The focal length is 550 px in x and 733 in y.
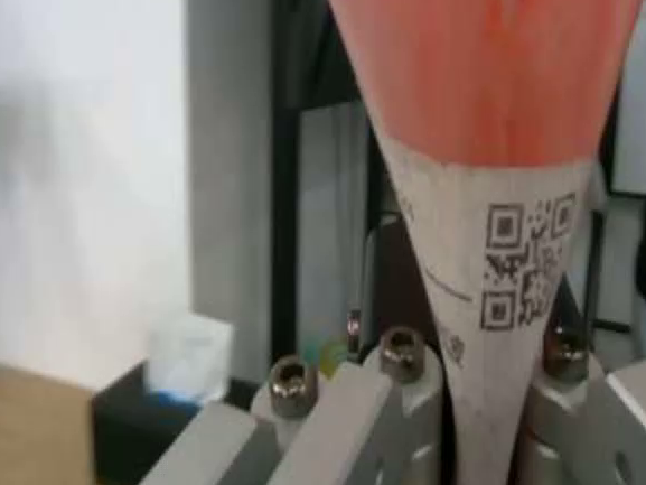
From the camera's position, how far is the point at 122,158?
894 mm

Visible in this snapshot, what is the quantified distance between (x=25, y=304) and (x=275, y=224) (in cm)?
45.7

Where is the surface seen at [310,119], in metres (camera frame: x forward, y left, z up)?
(1.067, 0.021, 0.180)

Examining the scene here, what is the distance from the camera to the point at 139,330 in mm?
943

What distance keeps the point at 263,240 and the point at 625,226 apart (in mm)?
2068

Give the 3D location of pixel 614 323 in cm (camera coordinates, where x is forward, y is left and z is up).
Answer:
(251.3, -143.4, -30.3)

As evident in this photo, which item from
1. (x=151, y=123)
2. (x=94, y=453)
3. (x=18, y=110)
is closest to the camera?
(x=94, y=453)

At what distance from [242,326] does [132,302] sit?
0.19 m

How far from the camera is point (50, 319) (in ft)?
3.33

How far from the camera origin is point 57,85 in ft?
3.02

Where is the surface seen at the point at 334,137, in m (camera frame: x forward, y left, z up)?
(1.194, -0.027, 0.172)

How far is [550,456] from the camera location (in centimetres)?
9.2

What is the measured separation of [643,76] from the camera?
2195 millimetres

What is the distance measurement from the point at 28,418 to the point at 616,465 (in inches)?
39.80

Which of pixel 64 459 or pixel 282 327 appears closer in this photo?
pixel 64 459

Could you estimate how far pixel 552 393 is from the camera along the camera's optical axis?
0.09 metres

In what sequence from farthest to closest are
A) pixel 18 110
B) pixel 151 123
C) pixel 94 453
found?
pixel 18 110 → pixel 151 123 → pixel 94 453

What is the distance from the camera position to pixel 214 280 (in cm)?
94.0

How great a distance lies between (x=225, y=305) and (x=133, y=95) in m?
0.30

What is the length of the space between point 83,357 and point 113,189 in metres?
0.24

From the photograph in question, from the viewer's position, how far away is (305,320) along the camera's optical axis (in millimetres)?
1168

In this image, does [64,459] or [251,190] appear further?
[251,190]

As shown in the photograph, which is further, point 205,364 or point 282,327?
point 282,327
